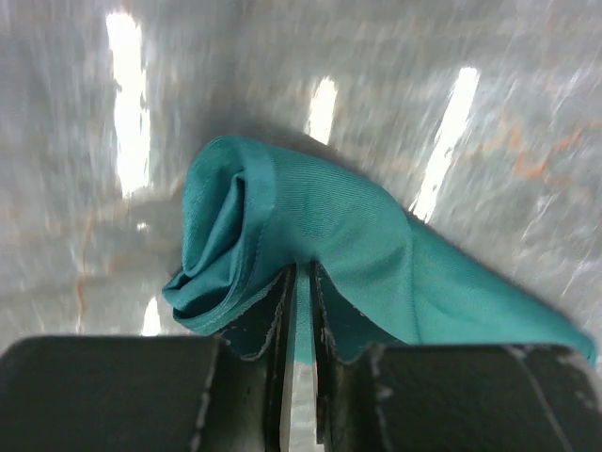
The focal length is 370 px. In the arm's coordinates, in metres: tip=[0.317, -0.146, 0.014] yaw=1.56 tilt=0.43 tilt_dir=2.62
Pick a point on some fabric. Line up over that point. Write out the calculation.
Fabric: at (268, 207)
Going straight down, the gripper lands at: (302, 273)
Error right in the picture ≈ -0.012 m
Error up in the picture ≈ 0.035 m
Picture right, in the arm's axes = (cos(yaw), sin(yaw)) = (cos(1.56), sin(1.56)) = (0.011, 1.000)
Picture up, in the arm's axes = (-sin(yaw), cos(yaw)) = (-1.000, 0.011)
Move = error right × picture right + error up × picture up = -0.012 × (0.011, 1.000) + 0.035 × (-1.000, 0.011) = (-0.035, -0.012) m
New position = tip + move = (0.317, -0.146) + (-0.035, -0.012) = (0.282, -0.158) m
Length of the move = √((-0.035)² + (-0.012)²) = 0.037 m
Lined up already (within 0.02 m)? 0.037 ≥ 0.02, so no
